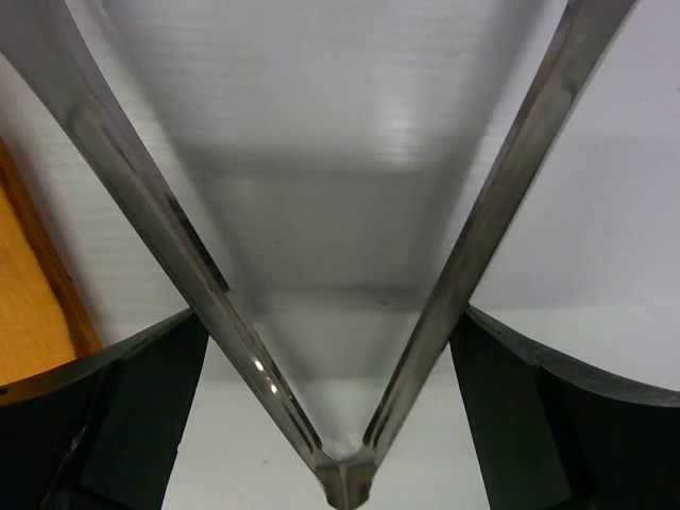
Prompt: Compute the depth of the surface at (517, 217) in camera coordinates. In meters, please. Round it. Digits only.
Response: 0.13

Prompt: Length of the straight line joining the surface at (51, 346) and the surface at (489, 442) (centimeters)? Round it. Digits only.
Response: 14

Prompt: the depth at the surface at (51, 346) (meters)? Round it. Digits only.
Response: 0.14

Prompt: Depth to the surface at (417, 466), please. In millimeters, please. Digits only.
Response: 216

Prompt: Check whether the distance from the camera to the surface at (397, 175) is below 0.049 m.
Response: No.

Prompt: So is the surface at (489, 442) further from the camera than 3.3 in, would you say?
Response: Yes.

